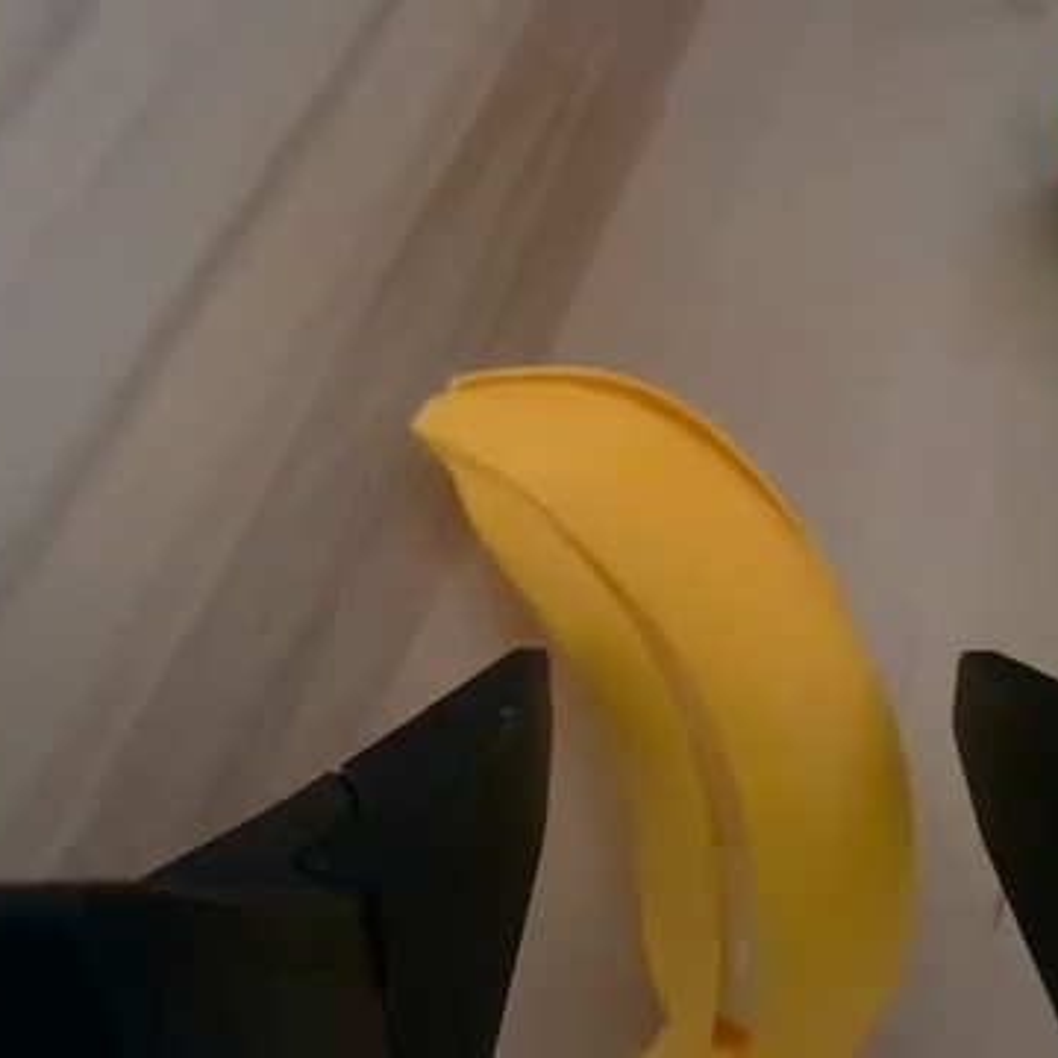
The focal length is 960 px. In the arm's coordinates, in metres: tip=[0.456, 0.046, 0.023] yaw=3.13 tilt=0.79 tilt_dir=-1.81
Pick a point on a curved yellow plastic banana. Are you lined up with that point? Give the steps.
Curved yellow plastic banana: pixel (695, 733)
Going straight down, the gripper lands at: (759, 704)
Error right in the picture ≈ -0.006 m
Error up in the picture ≈ -0.002 m
Picture right, in the arm's axes = (cos(yaw), sin(yaw)) = (cos(3.13), sin(3.13)) = (-1.000, 0.012)
Picture up, in the arm's axes = (-sin(yaw), cos(yaw)) = (-0.012, -1.000)
Move = error right · picture right + error up · picture up = -0.006 · (-1.000, 0.012) + (-0.002) · (-0.012, -1.000) = (0.006, 0.002) m
Goal = tip + move = (0.456, 0.046) + (0.006, 0.002) = (0.462, 0.048) m
Length of the move = √(0.006² + 0.002²) = 0.006 m
Lined up (within 0.02 m)? 0.006 < 0.02, so yes
